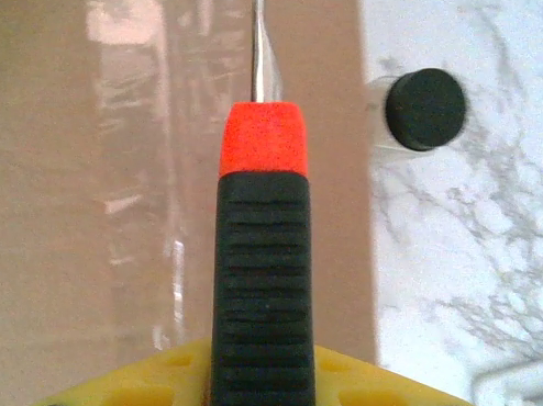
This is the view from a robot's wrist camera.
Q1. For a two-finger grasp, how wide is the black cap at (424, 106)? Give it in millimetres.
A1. Best guess: 42 millimetres.

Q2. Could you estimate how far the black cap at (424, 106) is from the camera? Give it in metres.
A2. The black cap at (424, 106) sits about 0.223 metres away.

